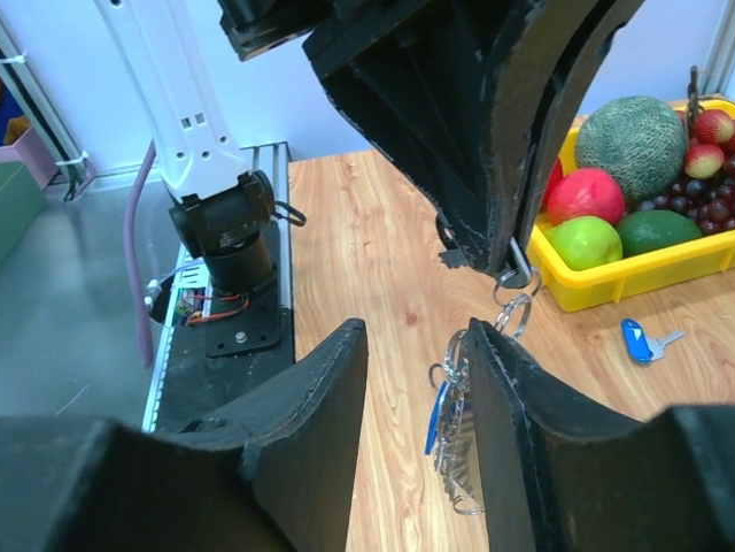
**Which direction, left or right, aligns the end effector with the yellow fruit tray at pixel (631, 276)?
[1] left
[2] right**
2

